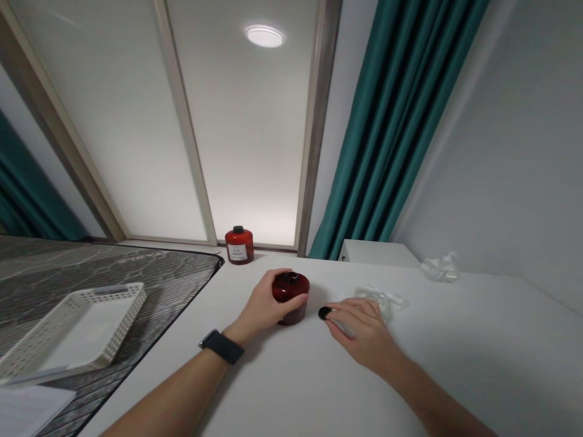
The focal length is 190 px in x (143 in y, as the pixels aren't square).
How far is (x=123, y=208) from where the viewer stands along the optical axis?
183.8 cm

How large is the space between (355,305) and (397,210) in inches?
42.15

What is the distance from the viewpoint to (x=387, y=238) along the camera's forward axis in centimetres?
135.0

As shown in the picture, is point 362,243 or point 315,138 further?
point 362,243

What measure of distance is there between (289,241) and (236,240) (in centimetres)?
125.7

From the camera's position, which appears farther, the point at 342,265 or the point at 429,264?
the point at 342,265

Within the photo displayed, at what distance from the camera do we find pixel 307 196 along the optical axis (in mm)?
1346

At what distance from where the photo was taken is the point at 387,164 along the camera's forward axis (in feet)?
3.27

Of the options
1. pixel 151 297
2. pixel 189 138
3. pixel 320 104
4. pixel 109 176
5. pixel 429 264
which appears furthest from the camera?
pixel 109 176

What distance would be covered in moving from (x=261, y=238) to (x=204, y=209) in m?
0.59

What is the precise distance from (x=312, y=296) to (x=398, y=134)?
103.7 cm

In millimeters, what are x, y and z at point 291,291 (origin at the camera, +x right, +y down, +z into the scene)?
(0, 179, 349)

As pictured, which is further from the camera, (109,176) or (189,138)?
(109,176)

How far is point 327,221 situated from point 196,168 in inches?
42.97

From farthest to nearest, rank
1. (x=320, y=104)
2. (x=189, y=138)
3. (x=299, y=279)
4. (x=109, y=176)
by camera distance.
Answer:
(x=109, y=176), (x=189, y=138), (x=320, y=104), (x=299, y=279)

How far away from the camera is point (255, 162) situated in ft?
4.68

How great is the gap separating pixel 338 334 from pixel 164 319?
561 millimetres

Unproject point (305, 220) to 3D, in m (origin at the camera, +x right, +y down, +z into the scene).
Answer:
(0.111, 0.022, 1.460)

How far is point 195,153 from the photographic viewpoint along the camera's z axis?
1.40 meters

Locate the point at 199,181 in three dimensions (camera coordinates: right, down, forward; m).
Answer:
(-0.703, -0.380, 1.547)

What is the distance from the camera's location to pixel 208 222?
182.0 cm

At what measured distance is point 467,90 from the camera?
0.91 metres

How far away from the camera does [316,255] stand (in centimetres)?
153.5
